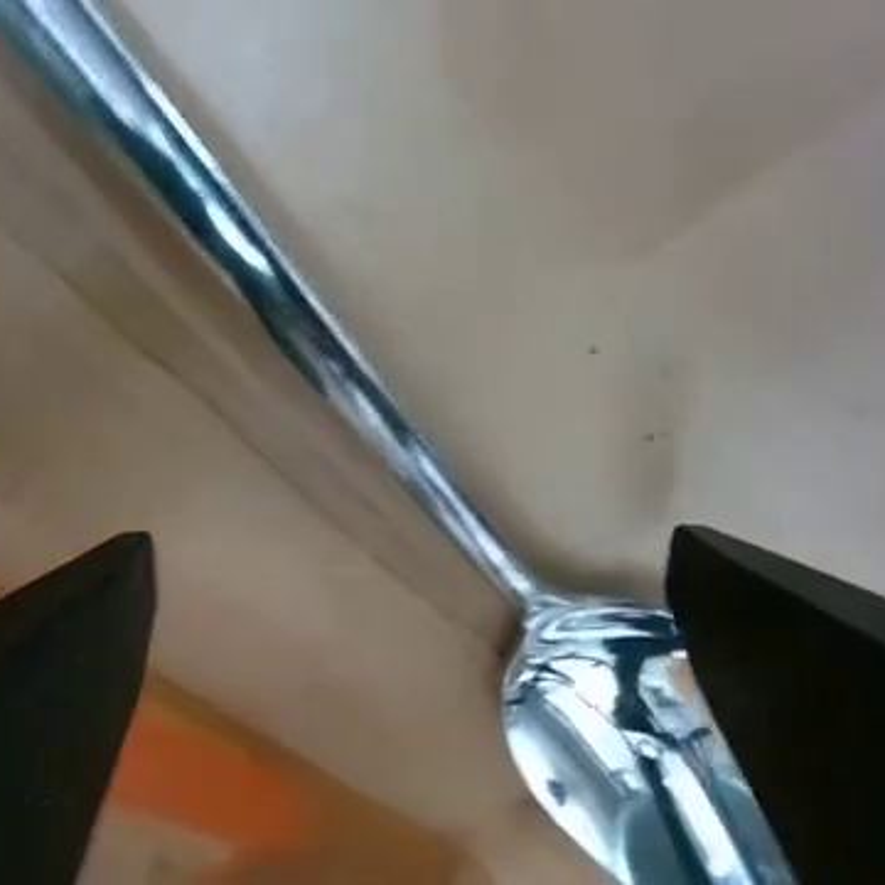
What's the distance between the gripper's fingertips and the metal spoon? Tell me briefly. About 4.2 cm from the metal spoon.
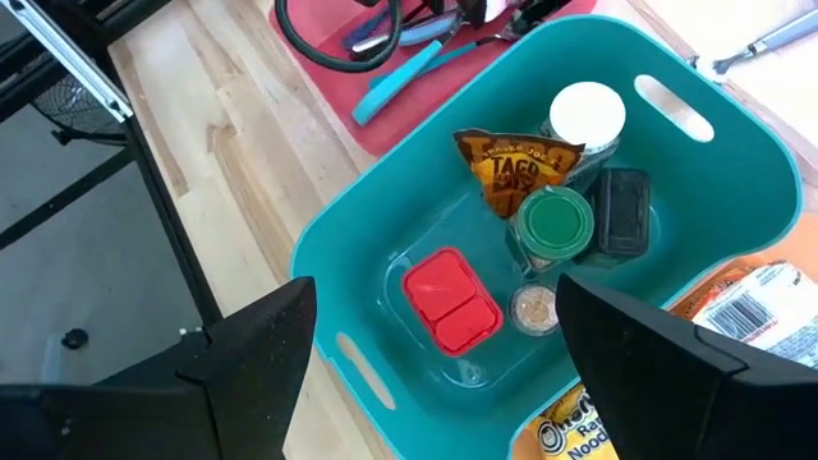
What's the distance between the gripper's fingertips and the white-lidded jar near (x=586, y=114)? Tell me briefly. About 20.3 cm from the white-lidded jar near (x=586, y=114).
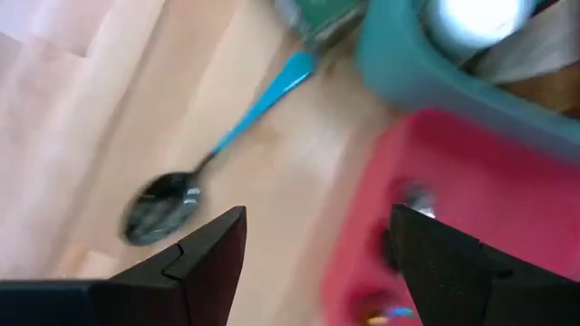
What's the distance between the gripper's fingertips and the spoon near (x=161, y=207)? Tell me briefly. About 15.1 cm from the spoon near (x=161, y=207).
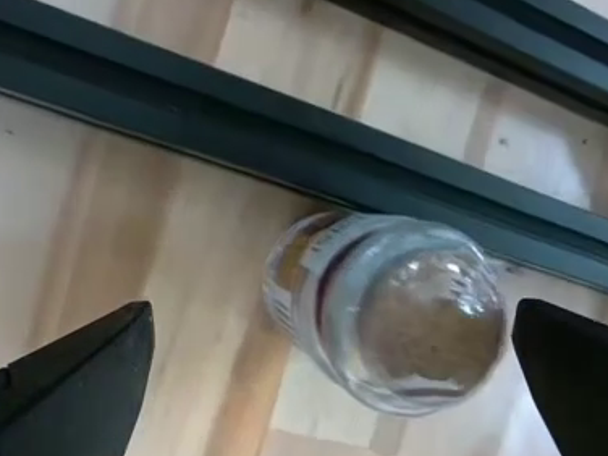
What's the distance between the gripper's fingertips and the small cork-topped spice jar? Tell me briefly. About 1.6 cm from the small cork-topped spice jar.
